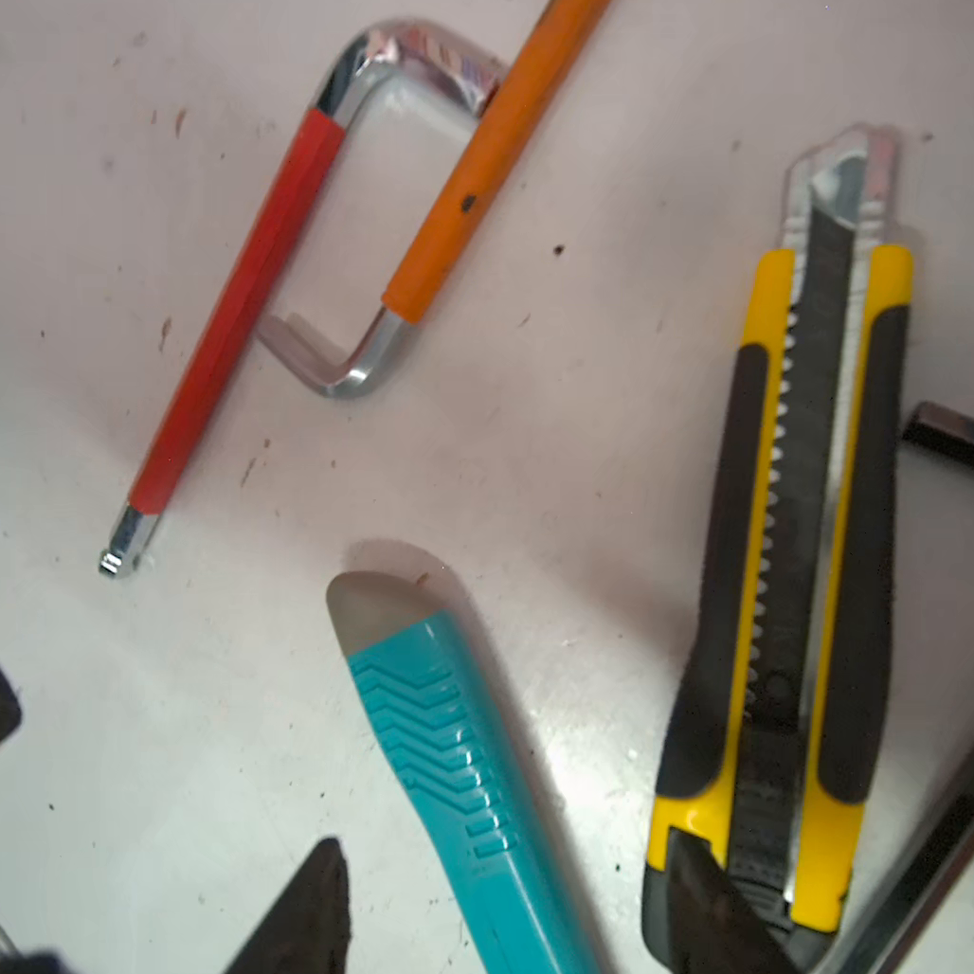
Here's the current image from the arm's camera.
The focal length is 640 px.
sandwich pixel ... no sandwich visible
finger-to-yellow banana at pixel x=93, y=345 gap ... not in the image
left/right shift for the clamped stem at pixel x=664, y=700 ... not visible
